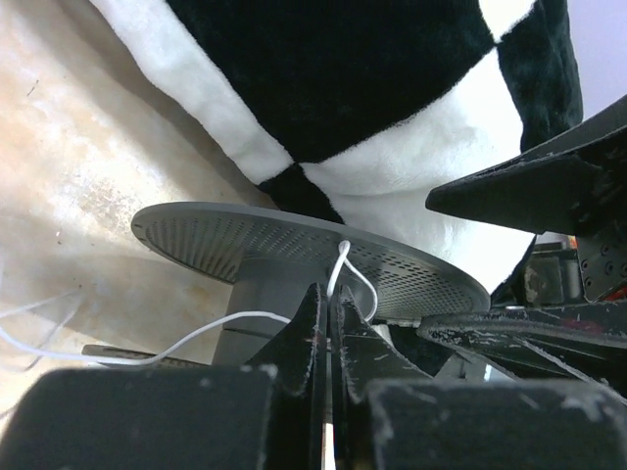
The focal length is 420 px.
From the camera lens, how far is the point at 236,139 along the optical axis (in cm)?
27.6

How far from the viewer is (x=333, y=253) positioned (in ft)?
0.62

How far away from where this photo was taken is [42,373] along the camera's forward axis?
9.69 inches

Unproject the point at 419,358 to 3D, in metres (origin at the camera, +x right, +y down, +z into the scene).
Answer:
(0.083, 0.096, 0.325)

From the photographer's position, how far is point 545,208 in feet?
0.64

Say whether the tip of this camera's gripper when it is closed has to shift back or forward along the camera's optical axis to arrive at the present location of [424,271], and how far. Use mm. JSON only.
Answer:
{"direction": "forward", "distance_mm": 29}

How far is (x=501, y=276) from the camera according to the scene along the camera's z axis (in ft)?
0.97

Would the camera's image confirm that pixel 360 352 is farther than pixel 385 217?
No

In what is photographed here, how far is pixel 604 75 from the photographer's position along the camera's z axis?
0.56 m

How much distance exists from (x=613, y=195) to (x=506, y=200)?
0.04m

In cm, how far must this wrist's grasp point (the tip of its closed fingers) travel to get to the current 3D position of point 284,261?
7.0

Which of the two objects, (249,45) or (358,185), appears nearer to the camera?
(249,45)

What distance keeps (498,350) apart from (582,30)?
1.817ft

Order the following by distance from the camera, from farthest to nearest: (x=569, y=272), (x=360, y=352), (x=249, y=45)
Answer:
(x=569, y=272), (x=249, y=45), (x=360, y=352)

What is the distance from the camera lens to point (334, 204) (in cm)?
29.3

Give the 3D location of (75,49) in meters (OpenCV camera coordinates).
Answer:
(-0.151, -0.118, 0.273)

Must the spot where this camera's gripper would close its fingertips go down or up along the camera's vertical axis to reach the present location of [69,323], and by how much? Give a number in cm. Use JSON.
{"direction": "down", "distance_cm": 3.4}

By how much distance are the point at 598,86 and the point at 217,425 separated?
2.357 ft

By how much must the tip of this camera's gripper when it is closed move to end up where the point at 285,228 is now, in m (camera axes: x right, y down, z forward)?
(-0.017, -0.022, 0.028)

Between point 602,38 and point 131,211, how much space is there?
0.60 metres

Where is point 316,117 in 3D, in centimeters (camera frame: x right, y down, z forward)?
(0.2, -6.6, 23.9)

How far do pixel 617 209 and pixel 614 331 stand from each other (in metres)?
0.09

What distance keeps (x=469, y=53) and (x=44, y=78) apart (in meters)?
0.25

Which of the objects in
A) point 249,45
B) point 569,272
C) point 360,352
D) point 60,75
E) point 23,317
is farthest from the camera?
point 569,272

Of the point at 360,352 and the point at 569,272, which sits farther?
the point at 569,272

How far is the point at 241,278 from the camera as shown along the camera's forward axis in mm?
228

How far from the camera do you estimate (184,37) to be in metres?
0.23
